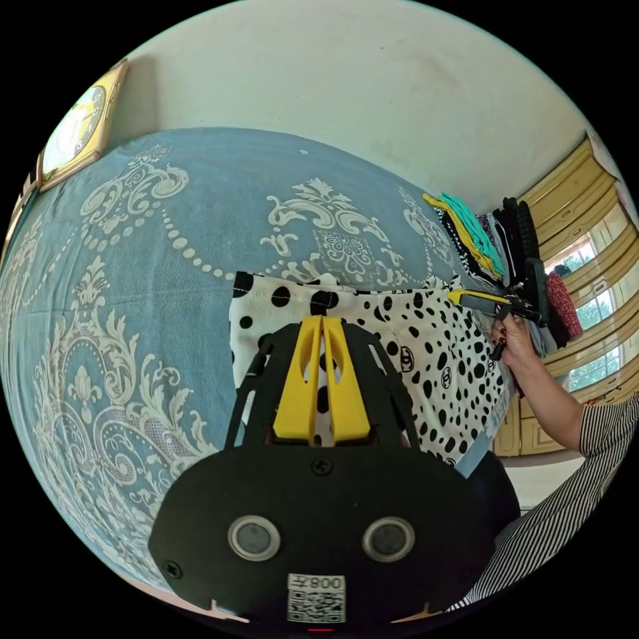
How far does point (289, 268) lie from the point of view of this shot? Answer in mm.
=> Depth: 302 mm.
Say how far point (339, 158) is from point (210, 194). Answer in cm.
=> Approximately 51 cm.
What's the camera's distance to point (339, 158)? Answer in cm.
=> Close to 52 cm.
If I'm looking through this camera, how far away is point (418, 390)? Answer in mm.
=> Close to 314 mm.
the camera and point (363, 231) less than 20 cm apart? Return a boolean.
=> false
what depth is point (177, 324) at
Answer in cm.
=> About 21 cm from the camera.
